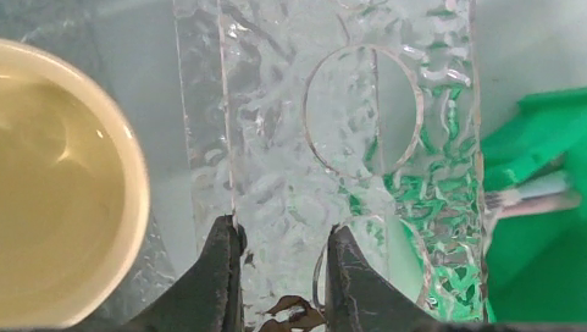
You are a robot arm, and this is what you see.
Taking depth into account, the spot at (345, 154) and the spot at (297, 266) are 0.031 m apart.
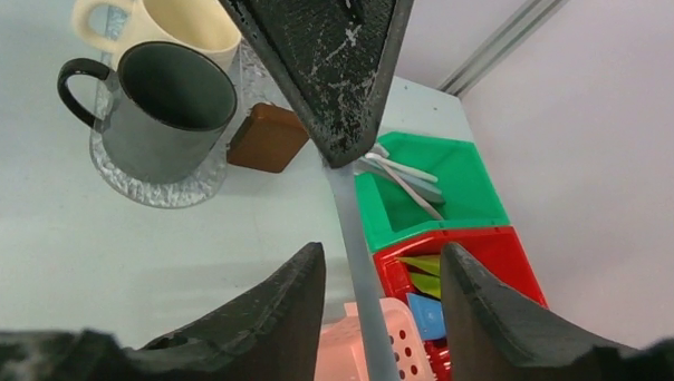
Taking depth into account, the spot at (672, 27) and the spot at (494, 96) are 0.272 m apart.
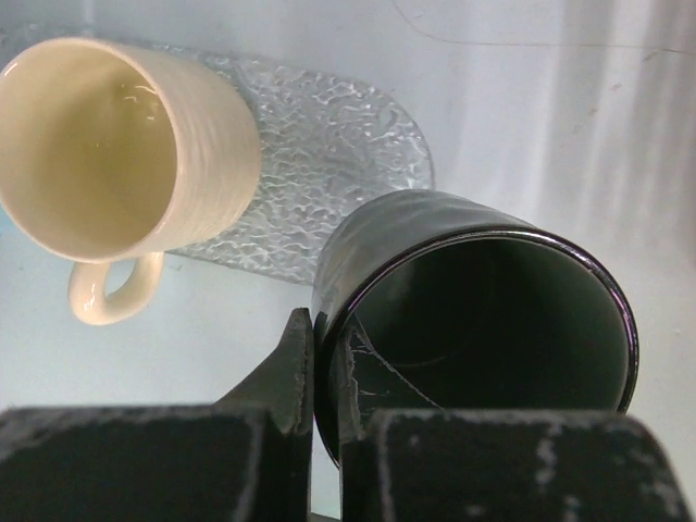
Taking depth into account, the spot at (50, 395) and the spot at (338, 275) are 0.294 m apart.
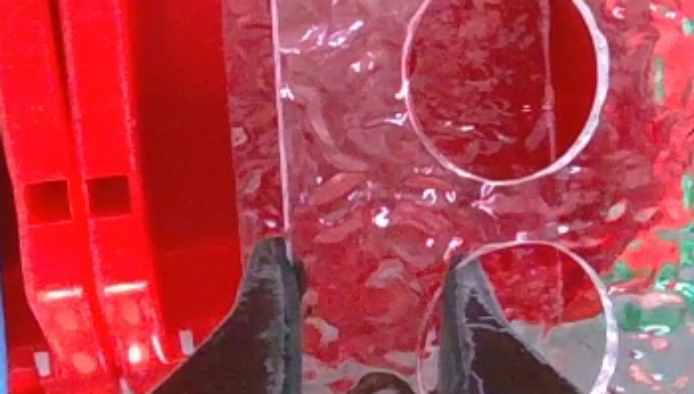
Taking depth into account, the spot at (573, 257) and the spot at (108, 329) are 0.085 m apart.
